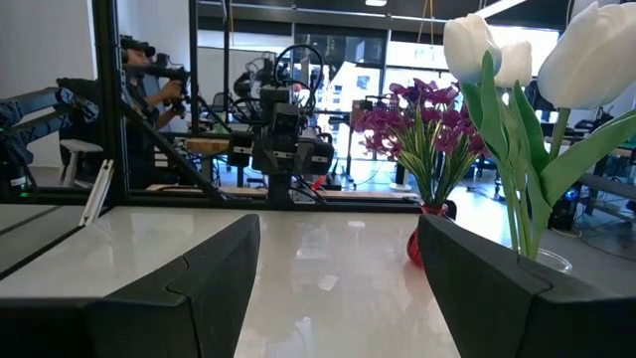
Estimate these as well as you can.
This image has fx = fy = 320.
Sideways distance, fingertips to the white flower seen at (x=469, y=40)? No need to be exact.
Right: 9 centimetres.
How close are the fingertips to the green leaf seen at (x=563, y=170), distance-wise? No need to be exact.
~17 centimetres.
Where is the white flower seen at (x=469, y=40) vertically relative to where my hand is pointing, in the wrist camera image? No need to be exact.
Up: 7 centimetres.
